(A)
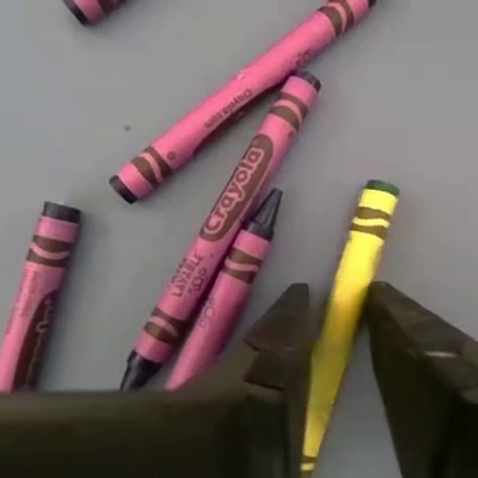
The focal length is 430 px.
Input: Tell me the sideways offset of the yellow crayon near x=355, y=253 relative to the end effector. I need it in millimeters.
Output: 3 to the right
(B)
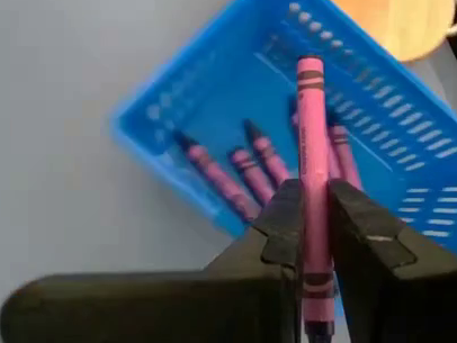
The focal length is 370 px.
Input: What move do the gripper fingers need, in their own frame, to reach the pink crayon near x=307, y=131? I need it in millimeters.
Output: 2 to the left, 20 up, 6 forward
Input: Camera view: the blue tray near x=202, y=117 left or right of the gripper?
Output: left
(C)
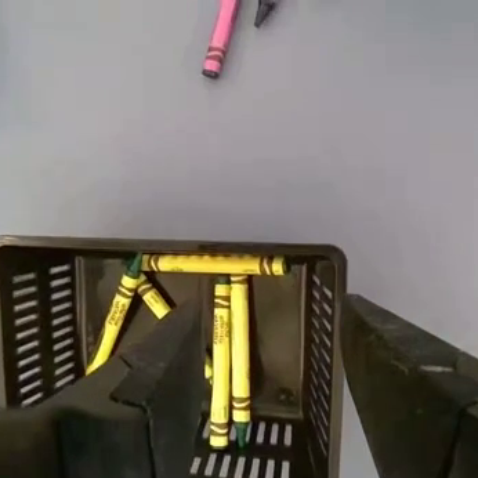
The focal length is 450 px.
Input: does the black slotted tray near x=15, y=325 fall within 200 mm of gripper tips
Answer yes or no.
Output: yes
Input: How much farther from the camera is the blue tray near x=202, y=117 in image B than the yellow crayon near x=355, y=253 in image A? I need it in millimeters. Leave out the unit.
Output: 91
